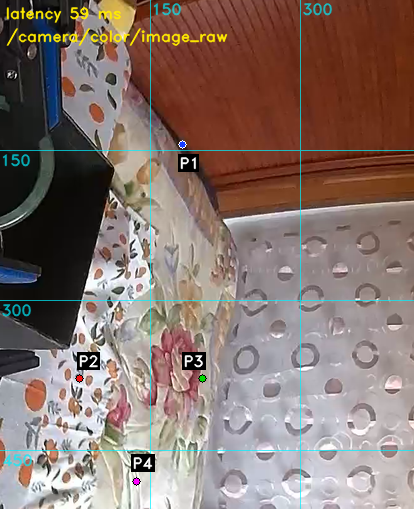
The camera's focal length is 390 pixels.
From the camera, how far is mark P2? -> 648 mm
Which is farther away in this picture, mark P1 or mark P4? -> Mark P1
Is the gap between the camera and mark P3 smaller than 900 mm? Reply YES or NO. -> NO
